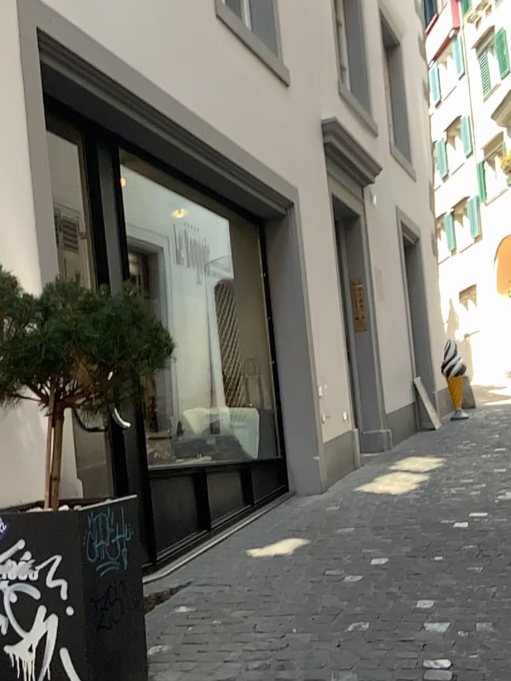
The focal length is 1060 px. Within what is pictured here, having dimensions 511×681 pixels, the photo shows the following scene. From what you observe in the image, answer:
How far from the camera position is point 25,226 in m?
4.10

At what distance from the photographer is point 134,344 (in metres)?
3.51

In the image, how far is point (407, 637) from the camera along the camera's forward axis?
4010mm

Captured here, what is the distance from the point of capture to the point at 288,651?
398cm

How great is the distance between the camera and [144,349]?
3532 mm

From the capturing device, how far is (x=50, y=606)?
3.27 m

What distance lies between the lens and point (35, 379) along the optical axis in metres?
3.48
